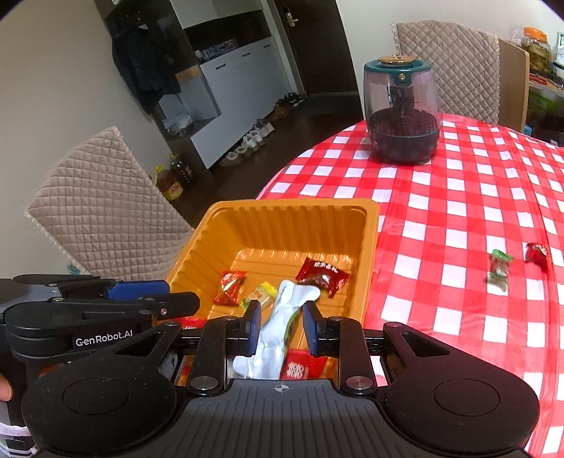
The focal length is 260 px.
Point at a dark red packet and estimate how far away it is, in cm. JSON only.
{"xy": [323, 275], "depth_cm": 28.4}
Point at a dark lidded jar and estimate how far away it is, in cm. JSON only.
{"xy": [402, 113], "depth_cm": 31.8}
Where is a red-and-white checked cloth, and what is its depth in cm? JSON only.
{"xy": [458, 197], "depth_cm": 31.1}
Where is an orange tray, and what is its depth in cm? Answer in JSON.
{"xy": [289, 218], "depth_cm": 31.1}
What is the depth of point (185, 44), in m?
1.559
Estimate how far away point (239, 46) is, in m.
2.140
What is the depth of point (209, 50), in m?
1.947
